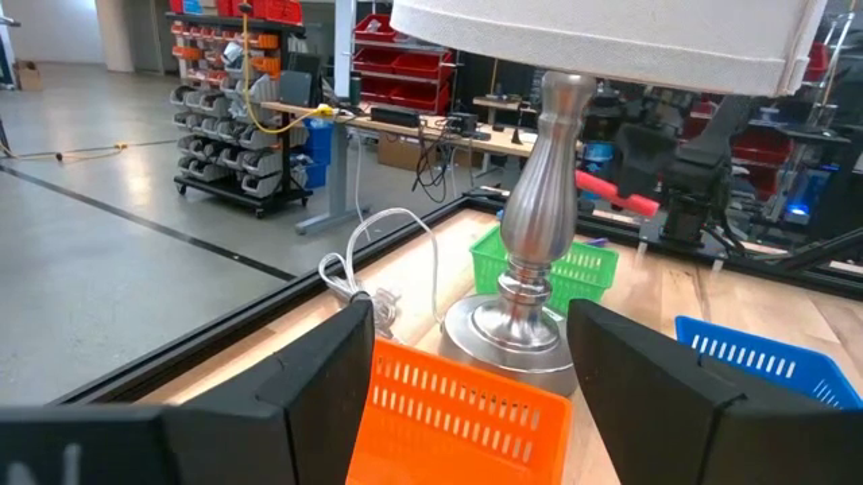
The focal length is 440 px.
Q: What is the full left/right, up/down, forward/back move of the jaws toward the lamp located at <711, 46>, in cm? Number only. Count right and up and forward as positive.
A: +11.2, +7.4, +11.5
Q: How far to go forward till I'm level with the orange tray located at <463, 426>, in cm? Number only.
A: 14.0
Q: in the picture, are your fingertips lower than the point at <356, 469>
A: no
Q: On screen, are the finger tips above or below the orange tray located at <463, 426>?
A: above
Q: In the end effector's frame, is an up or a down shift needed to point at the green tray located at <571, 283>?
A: down
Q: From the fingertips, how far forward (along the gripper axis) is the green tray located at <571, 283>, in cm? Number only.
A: 30.7
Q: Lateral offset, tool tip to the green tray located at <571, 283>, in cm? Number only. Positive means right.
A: +12.7
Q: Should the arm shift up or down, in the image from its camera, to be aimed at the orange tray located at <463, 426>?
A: down
